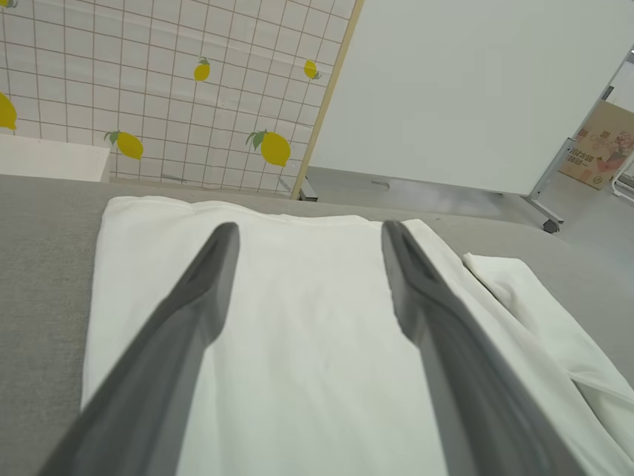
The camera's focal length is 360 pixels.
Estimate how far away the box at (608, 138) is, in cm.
206.0
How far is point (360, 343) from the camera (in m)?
0.266
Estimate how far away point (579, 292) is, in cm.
45.1
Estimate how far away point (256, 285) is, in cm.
28.2
